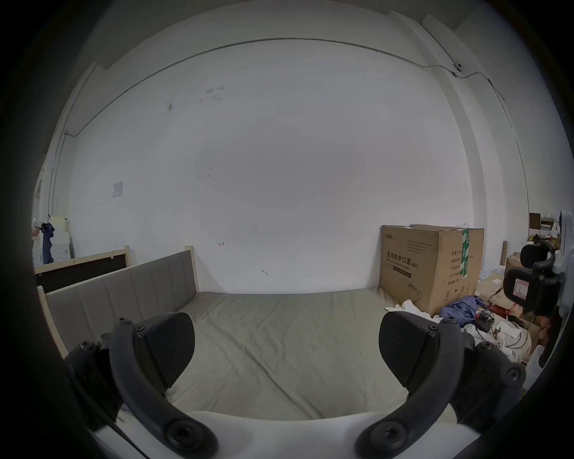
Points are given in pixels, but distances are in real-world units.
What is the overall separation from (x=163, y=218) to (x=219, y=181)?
24.91 inches

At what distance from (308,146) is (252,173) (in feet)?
1.547

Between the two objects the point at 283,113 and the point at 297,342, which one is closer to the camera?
the point at 297,342

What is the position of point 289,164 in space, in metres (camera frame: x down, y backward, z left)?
(-0.485, -1.199, -0.017)

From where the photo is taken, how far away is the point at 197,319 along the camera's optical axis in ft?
2.674

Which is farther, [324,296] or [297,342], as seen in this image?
[324,296]

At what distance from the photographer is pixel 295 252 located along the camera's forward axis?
4.051ft

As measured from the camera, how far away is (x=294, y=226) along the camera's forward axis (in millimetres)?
1225

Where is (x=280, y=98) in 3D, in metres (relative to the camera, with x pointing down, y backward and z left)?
(-1.122, -1.164, 0.056)

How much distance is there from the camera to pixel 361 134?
3.839ft

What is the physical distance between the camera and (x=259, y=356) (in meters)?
0.566

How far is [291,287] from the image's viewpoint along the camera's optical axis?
1.248 meters

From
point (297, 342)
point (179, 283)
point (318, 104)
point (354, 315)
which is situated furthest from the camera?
point (318, 104)

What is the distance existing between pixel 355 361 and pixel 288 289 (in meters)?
0.799

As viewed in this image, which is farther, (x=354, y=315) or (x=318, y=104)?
(x=318, y=104)

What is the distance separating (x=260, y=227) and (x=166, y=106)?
5.495 ft

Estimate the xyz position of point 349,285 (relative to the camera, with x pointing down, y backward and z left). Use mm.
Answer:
(436, -1243, -491)

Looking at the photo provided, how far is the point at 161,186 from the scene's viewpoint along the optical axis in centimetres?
121.9

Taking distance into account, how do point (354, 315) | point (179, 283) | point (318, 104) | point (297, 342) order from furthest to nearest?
point (318, 104)
point (179, 283)
point (354, 315)
point (297, 342)

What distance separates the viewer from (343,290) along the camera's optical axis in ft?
4.035

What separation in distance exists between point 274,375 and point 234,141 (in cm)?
147.8

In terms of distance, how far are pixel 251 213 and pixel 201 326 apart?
82.5 cm

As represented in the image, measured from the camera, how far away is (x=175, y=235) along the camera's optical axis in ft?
4.072
